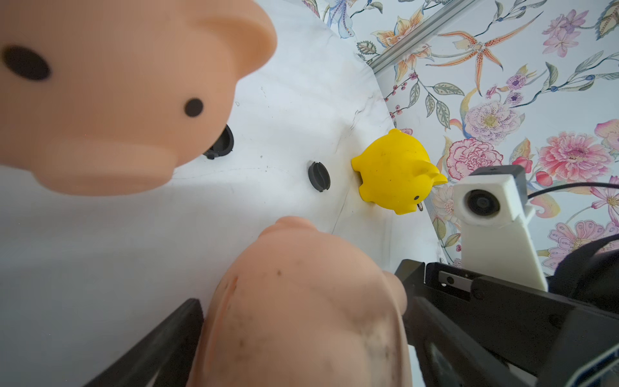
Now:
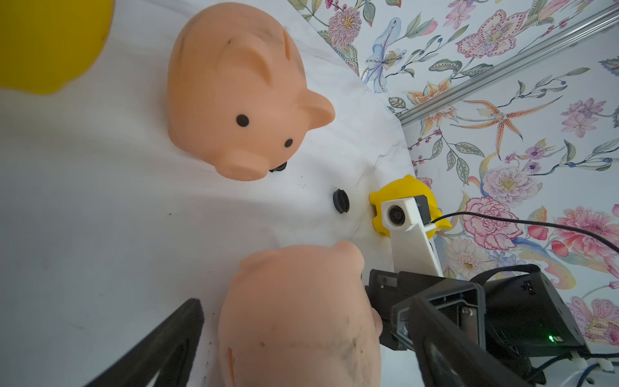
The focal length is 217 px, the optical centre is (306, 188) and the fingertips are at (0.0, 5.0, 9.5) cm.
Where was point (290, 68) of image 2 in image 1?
out of view
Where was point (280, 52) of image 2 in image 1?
out of view
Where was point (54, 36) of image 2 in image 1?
out of view
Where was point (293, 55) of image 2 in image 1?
out of view
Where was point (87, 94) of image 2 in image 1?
out of view
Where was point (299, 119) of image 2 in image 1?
[205, 55]
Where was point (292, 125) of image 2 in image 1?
[191, 69]
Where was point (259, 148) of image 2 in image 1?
[127, 129]
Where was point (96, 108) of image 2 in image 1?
out of view
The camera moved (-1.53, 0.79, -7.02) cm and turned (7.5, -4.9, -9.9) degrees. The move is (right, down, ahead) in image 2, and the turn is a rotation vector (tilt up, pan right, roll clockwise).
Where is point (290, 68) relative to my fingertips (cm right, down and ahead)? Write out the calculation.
Match in image 1: out of view, so can't triangulate
Depth ≈ 14.2 cm
Right of the camera ≈ -1.1 cm
Down from the camera ≈ -7.4 cm
Offset = (right, down, depth) - fingertips = (-1.1, -7.4, 14.2) - (0.0, 5.0, 9.5) = (-1.1, -12.4, 4.7) cm
Between the fingers? no
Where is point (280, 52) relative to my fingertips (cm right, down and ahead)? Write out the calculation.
Match in image 1: out of view, so can't triangulate
Depth ≈ 13.7 cm
Right of the camera ≈ -1.7 cm
Down from the camera ≈ -8.1 cm
Offset = (right, down, depth) - fingertips = (-1.7, -8.1, 13.7) - (0.0, 5.0, 9.5) = (-1.7, -13.1, 4.2) cm
Between the fingers? no
